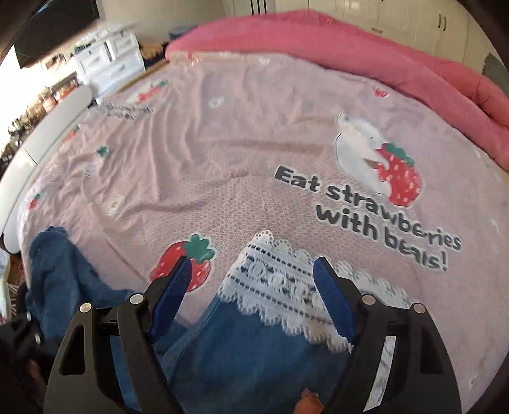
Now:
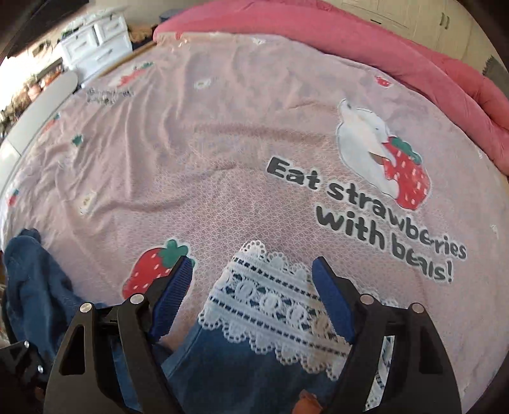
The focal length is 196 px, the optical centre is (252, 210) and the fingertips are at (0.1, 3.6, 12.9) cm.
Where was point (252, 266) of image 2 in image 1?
[262, 249]
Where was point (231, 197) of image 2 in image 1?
[245, 199]
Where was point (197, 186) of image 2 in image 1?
[216, 190]
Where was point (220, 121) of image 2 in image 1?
[233, 136]
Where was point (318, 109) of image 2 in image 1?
[319, 123]
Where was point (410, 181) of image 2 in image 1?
[402, 182]
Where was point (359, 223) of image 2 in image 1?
[353, 218]
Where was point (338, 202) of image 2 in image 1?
[335, 201]
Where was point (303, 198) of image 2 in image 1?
[305, 198]
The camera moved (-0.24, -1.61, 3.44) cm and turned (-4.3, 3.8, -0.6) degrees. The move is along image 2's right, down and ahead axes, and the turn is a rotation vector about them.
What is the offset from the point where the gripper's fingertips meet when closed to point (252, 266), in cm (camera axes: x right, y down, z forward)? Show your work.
In image 1: (262, 249)
Lens distortion: small
Corrected for the turn = (262, 249) rotated by (4.3, -3.8, 0.6) degrees = (249, 234)
Shift in y = 234 - 266 = -32 px
Pixels from centre = 234 - 210 = 24 px
Depth = (focal length × move down - pixels from centre × move ahead) / shift = (196 × (-1.61) - 24 × 3.44) / (-32) = (-315.56 - 82.56) / (-32) = -398.12 / (-32) = 12.4 cm
Right of the camera = (x - centre x) × depth / focal length = (252 - 252) × 12.4 / 196 = 0.0 cm
Down from the camera = (y - centre y) × depth / focal length = (266 - 210) × 12.4 / 196 = 3.5 cm
Offset = (right, down, depth) - fingertips = (0.0, 3.5, 12.4) - (0.1, 3.6, 12.9) = (-0.1, -0.1, -0.5) cm
Would closing now pinch that exact spot? yes
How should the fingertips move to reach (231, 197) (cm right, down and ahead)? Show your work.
In image 1: (245, 199)
Lens distortion: small
Corrected for the turn = (245, 199) rotated by (4.3, -3.8, 0.6) degrees = (232, 184)
Shift in y = 184 - 197 = -13 px
Pixels from centre = 184 - 210 = -26 px
Depth = (focal length × move down - pixels from centre × move ahead) / shift = (196 × (-1.61) - (-26) × 3.44) / (-13) = (-315.56 - (-89.44)) / (-13) = -226.12 / (-13) = 17.4 cm
Right of the camera = (x - centre x) × depth / focal length = (231 - 252) × 17.4 / 196 = -1.9 cm
Down from the camera = (y - centre y) × depth / focal length = (197 - 210) × 17.4 / 196 = -1.2 cm
Offset = (right, down, depth) - fingertips = (-1.9, -1.2, 17.4) - (0.1, 3.6, 12.9) = (-2.0, -4.8, 4.5) cm
Would closing now pinch that exact spot? no
